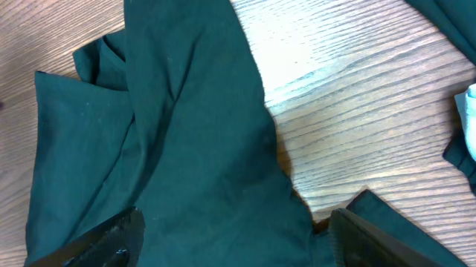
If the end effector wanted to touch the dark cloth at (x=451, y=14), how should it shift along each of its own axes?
18.3 centimetres right, 7.8 centimetres up, 15.7 centimetres forward.
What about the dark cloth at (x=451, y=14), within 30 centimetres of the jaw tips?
Yes.
